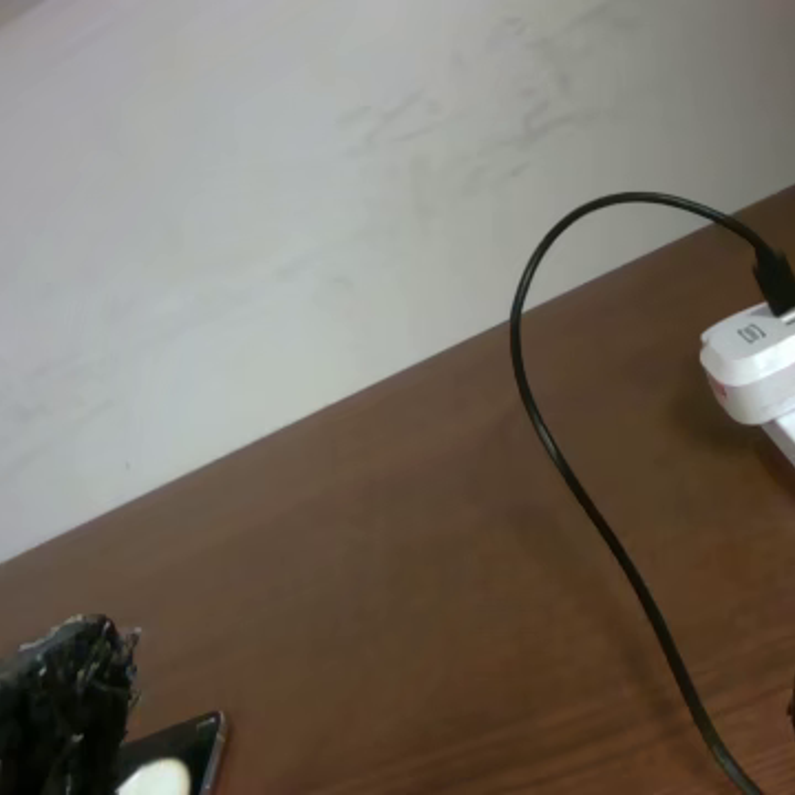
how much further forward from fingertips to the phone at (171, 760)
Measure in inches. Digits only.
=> 6.9
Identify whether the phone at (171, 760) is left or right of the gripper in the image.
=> left
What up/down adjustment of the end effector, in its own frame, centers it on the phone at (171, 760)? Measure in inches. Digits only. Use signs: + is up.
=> -9.5
